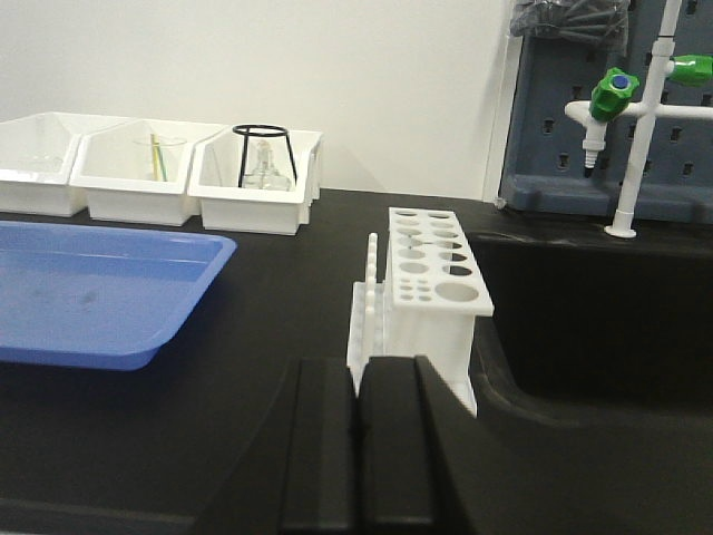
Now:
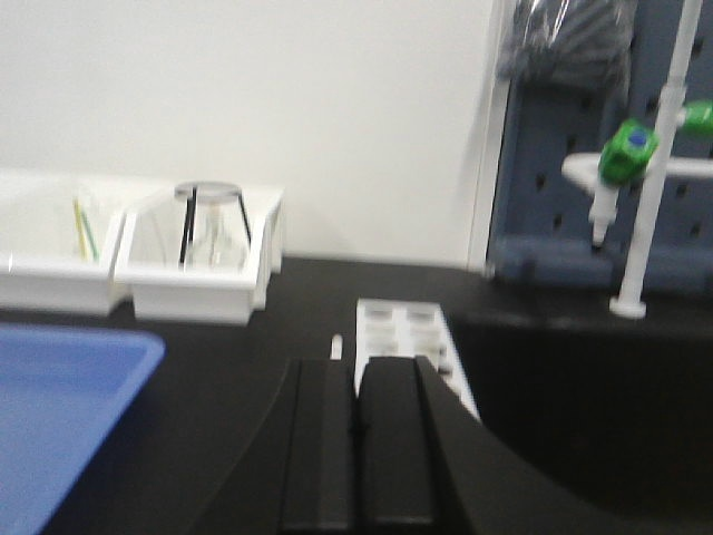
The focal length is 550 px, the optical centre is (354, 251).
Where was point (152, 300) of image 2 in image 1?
[217, 213]
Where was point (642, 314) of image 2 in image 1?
[632, 235]
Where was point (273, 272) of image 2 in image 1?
[314, 198]
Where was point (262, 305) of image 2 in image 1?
[306, 221]
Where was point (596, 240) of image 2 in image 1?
[588, 165]
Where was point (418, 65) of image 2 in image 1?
[442, 19]
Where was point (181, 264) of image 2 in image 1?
[239, 188]
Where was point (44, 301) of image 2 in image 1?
[130, 215]
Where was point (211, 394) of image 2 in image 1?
[273, 278]
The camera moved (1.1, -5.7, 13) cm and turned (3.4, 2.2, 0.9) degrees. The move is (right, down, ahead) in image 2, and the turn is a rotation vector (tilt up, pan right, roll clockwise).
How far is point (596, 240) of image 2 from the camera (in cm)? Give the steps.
In image 1: (588, 165)
Lens distortion: small
Corrected for the turn = (588, 165) rotated by (-3.4, -2.2, -0.9) degrees = (561, 196)
Parallax in y = 196 - 240 = -44 px
Pixels from centre = 196 - 251 = -55 px
Depth = (focal length * move down - pixels from centre * move ahead) / parallax = (550 * (-5.7) - (-55) * 13) / (-44) = (-3135 - (-715)) / (-44) = -2420 / (-44) = 55.0 cm
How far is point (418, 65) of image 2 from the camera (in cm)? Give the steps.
In image 1: (442, 19)
Lens distortion: small
Corrected for the turn = (442, 19) rotated by (-3.4, -2.2, -0.9) degrees = (415, 56)
Parallax in y = 56 - 65 = -9 px, too small to triangulate
Depth: about 80.1 cm
